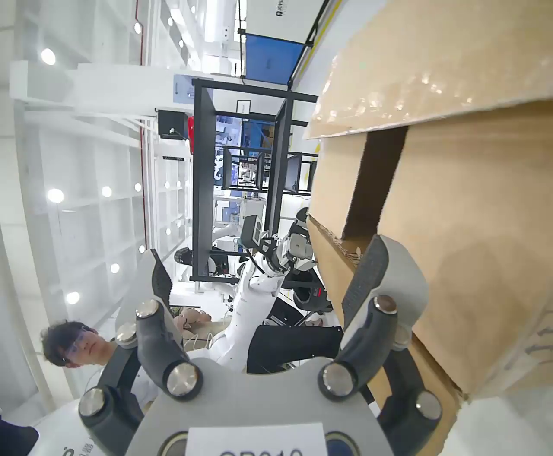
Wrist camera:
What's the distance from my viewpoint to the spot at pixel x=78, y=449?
The spot at pixel x=78, y=449 sits about 31.5 centimetres away.
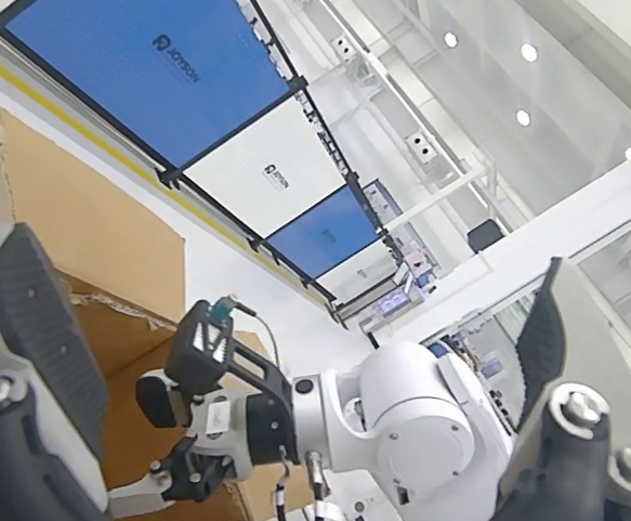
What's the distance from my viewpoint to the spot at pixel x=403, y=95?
The spot at pixel x=403, y=95 sits about 914.0 centimetres away.
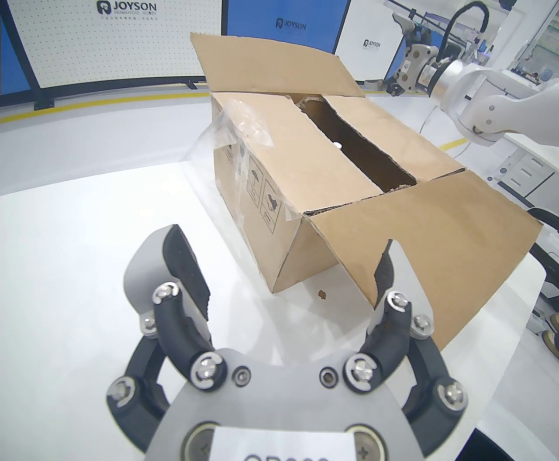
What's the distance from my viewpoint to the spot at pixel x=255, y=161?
The spot at pixel x=255, y=161 sits about 21.2 centimetres away.
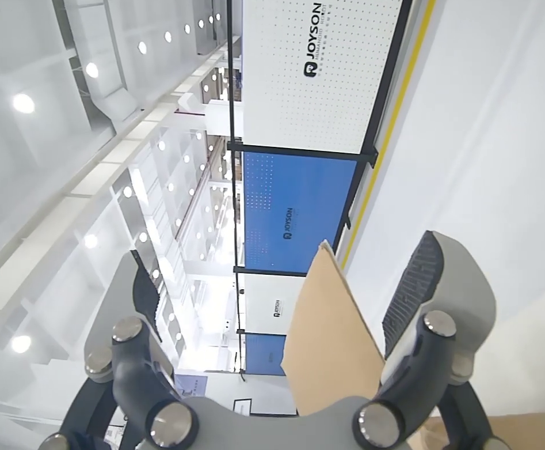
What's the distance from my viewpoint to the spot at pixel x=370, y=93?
The spot at pixel x=370, y=93 sits about 193.5 centimetres away.
